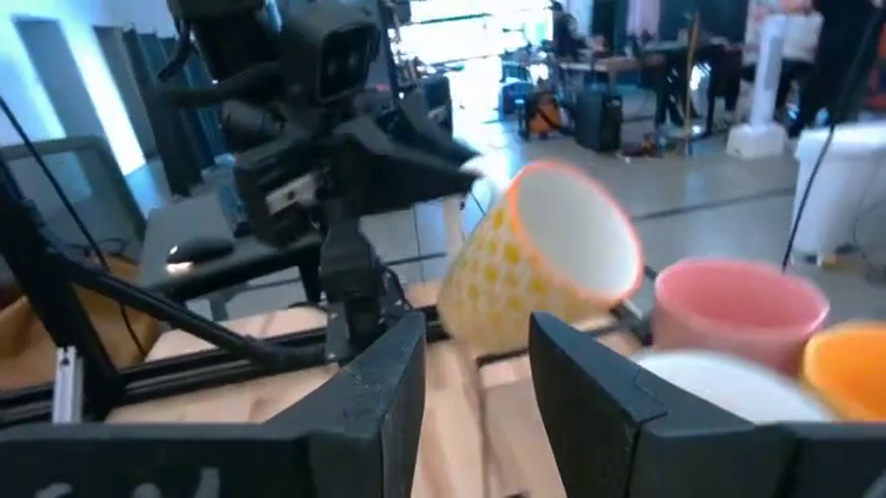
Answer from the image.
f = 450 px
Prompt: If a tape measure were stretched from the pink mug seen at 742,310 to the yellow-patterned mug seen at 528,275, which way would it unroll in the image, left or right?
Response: Left.

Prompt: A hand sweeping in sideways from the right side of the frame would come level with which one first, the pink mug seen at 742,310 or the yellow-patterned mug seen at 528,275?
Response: The pink mug.

